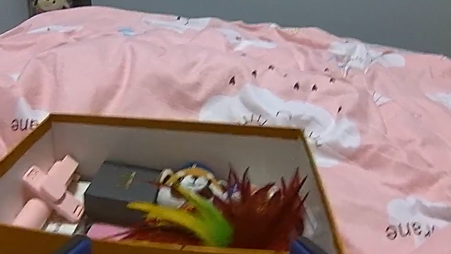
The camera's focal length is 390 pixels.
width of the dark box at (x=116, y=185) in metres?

0.074 m

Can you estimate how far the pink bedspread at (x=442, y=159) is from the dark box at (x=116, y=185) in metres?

0.479 m

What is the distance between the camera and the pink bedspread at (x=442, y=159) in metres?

0.512 m

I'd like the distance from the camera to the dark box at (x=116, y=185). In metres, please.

0.413 m

